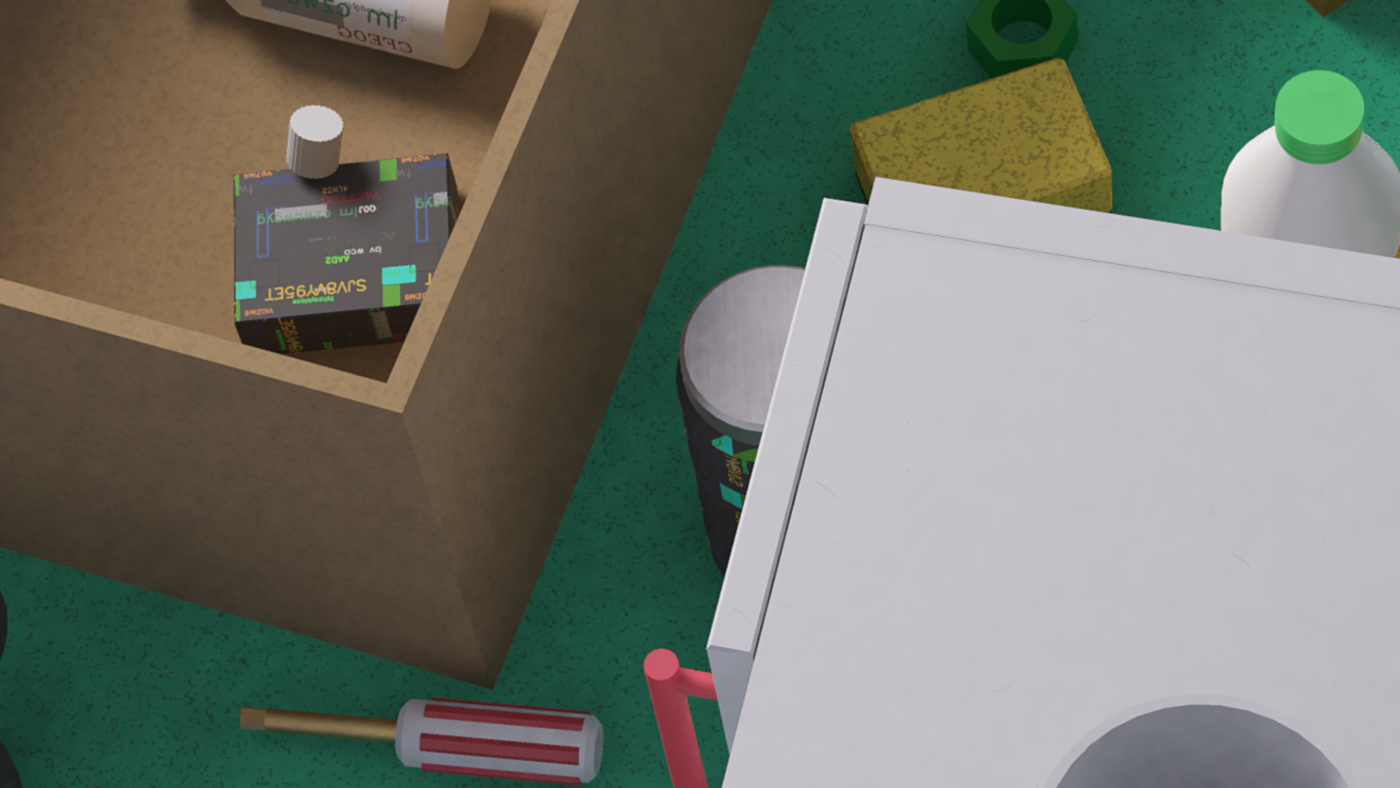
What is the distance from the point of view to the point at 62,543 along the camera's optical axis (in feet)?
5.183

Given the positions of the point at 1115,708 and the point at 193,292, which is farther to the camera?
the point at 193,292

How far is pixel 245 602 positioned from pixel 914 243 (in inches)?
15.44

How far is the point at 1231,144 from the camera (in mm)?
1642

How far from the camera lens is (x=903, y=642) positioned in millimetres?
1218

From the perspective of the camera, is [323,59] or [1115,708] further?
[323,59]

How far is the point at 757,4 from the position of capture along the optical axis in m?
1.674

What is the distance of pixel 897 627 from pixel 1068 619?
0.050m

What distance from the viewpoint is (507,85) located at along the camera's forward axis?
168.4 centimetres

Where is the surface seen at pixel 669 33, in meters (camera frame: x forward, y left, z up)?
(1.559, 0.011, 0.136)

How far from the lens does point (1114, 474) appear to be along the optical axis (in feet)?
4.060

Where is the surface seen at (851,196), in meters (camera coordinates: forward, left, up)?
(1.647, -0.060, 0.078)

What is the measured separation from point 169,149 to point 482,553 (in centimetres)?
27.9

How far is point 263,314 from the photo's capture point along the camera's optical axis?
161.0 centimetres

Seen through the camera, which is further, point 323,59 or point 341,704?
point 323,59

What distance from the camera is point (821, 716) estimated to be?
120.9 centimetres

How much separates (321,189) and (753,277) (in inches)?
9.57
